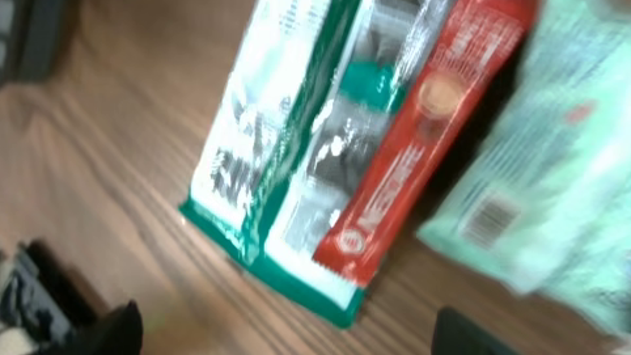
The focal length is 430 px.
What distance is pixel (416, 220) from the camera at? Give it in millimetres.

The camera is 225 mm from pixel (416, 220).

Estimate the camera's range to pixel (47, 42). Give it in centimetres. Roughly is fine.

Depth: 37 cm.

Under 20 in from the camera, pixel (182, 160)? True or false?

True

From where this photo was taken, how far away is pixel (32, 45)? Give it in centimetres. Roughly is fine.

Approximately 36 cm.

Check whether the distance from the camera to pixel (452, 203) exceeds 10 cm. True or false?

True

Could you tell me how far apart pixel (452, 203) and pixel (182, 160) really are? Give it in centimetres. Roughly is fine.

Approximately 20 cm.

